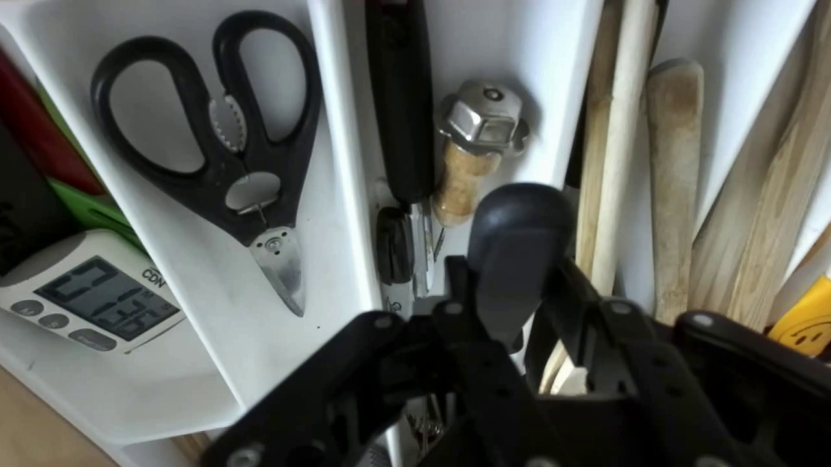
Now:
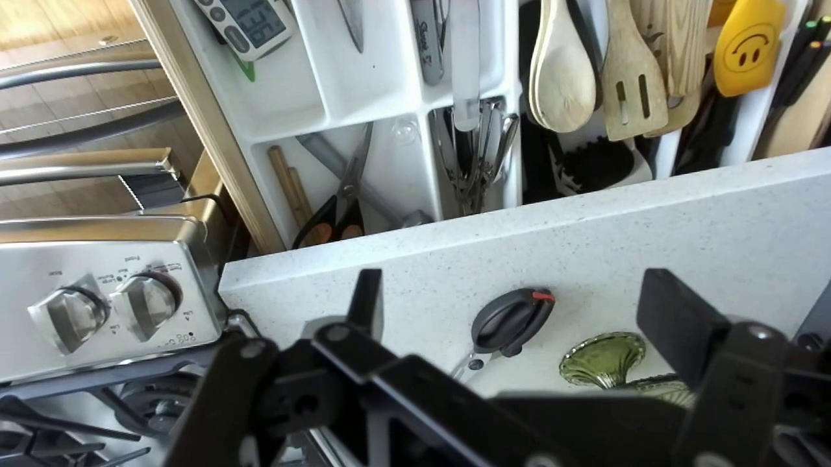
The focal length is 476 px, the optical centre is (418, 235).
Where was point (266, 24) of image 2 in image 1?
[146, 311]
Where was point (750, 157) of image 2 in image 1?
hidden
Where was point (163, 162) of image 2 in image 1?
out of view
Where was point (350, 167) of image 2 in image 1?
hidden
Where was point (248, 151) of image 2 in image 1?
[119, 452]
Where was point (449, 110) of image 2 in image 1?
hidden
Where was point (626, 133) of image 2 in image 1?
hidden
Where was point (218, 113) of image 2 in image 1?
[61, 433]
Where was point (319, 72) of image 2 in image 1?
[233, 374]
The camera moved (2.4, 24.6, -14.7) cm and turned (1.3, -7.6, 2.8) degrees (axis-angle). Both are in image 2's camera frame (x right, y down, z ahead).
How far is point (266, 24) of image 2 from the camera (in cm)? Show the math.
In image 1: (146, 311)
Lens distortion: small
Corrected for the turn = (146, 311) rotated by (-1.3, 7.6, -2.8) degrees = (227, 328)
Disparity in y = 328 - 24 = 304 px
Pixels from centre = 328 - 235 = 93 px
Depth = (focal length * move down - pixels from centre * move ahead) / disparity = (476 * 24.6 - 93 * (-14.7)) / 304 = (11709.6 - (-1367.1)) / 304 = 13076.7 / 304 = 43.0 cm
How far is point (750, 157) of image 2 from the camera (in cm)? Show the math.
In image 1: hidden, so can't triangulate
Depth by eye ≈ 56.3 cm
